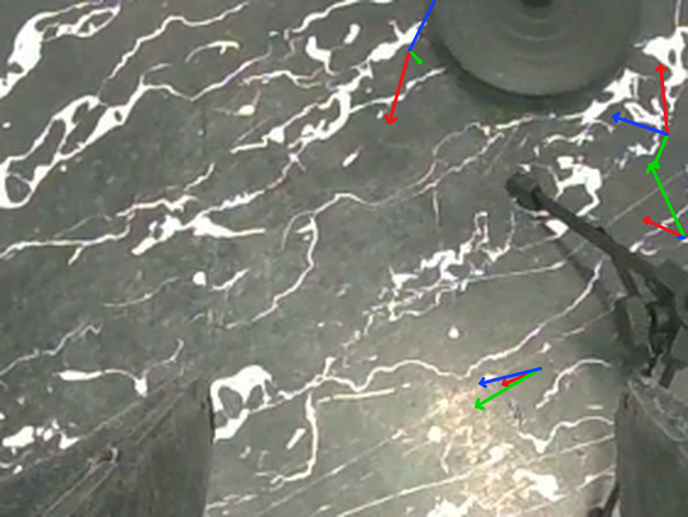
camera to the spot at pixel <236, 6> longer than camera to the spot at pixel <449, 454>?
Yes

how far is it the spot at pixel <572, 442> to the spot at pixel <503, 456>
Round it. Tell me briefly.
approx 3 cm

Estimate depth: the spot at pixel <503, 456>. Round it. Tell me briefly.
It's about 44 cm away.

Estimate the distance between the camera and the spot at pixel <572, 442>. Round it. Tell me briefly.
I'd say 44 cm.

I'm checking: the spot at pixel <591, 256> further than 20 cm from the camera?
Yes

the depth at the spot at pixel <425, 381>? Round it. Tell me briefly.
45 cm from the camera.

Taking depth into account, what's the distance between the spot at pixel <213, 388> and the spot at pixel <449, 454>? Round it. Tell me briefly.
Just about 12 cm.

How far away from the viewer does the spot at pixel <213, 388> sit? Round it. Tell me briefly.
It's about 46 cm away.

